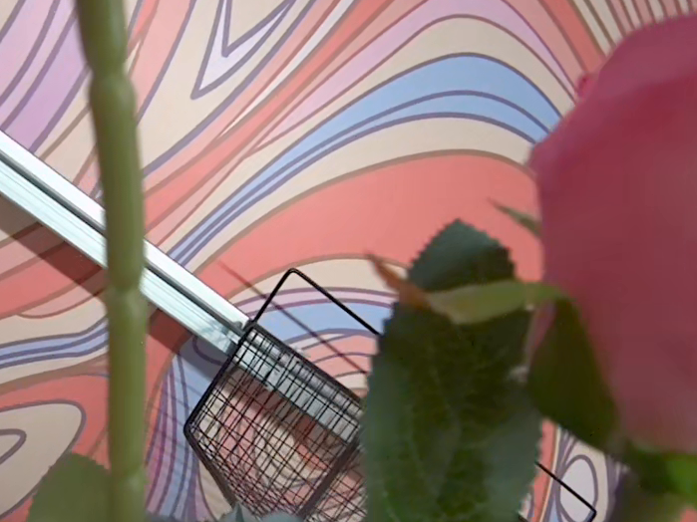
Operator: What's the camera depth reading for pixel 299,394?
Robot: Looks like 0.524m.
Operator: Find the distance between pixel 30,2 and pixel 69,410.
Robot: 0.260m
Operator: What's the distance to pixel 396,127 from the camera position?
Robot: Approximately 0.556m.
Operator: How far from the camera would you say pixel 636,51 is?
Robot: Maybe 0.095m.
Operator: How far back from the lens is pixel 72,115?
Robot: Around 0.416m.
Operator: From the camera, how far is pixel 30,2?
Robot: 0.390m, roughly.
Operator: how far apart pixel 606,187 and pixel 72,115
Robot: About 0.390m apart.
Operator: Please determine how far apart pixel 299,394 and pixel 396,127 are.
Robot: It comes to 0.203m.
